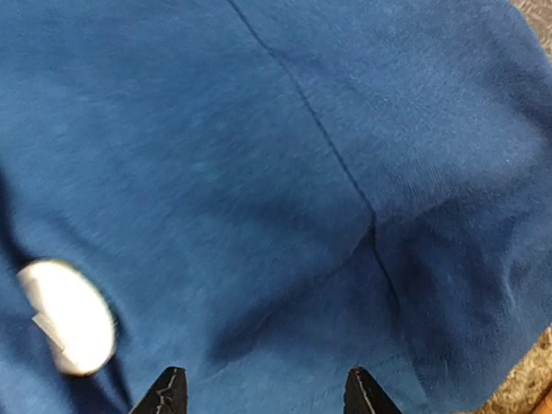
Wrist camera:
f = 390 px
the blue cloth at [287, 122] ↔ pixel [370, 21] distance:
1.6 in
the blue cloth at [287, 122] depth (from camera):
3.8 in
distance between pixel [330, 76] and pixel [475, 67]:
1.9 in
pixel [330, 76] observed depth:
3.8 in
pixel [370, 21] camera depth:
4.0 in
